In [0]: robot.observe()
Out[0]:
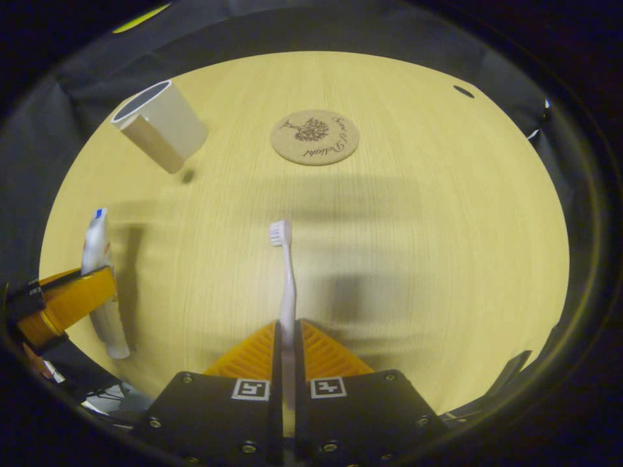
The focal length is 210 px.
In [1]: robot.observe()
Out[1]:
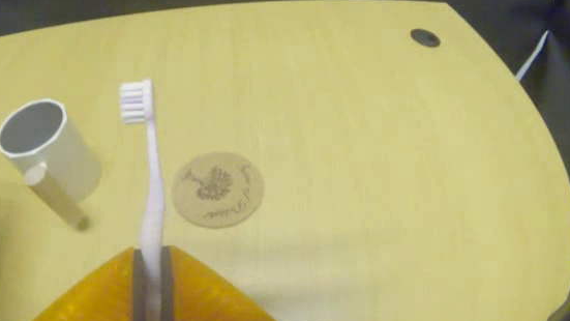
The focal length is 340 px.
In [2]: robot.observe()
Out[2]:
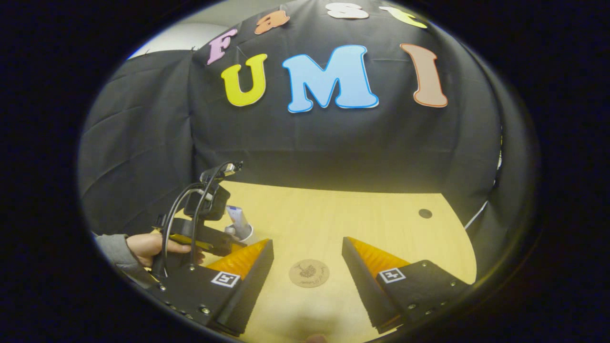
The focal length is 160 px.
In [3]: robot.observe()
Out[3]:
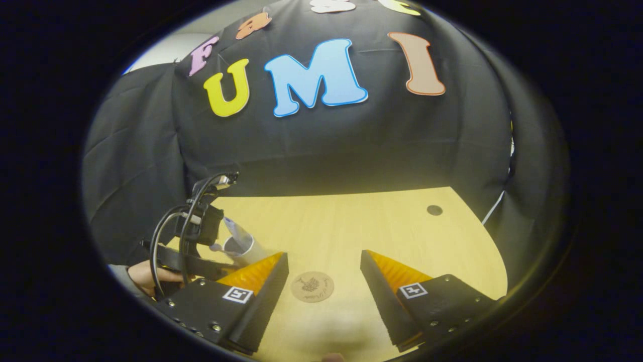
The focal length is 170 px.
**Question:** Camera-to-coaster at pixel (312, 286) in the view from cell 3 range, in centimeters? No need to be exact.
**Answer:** Roughly 27 centimetres.

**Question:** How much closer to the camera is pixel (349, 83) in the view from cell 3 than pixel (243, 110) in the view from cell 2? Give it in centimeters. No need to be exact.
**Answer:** 24 centimetres.

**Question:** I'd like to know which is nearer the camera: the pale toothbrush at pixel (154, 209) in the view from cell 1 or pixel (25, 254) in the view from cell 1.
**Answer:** The pale toothbrush at pixel (154, 209) in the view from cell 1.

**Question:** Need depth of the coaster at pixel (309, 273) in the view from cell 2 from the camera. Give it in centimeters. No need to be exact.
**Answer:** Roughly 27 centimetres.

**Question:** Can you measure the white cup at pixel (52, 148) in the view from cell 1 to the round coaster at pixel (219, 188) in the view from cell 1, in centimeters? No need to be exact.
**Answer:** Roughly 17 centimetres.

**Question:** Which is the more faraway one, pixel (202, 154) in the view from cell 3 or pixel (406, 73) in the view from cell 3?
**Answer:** Pixel (202, 154) in the view from cell 3.

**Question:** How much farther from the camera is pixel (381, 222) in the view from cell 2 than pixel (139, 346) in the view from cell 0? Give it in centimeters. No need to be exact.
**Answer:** 27 centimetres.

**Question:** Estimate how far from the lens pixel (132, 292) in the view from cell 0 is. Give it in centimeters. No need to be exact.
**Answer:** Roughly 15 centimetres.

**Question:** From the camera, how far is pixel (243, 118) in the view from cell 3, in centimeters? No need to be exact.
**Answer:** Roughly 59 centimetres.

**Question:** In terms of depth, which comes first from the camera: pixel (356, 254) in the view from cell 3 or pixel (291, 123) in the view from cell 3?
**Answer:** Pixel (356, 254) in the view from cell 3.

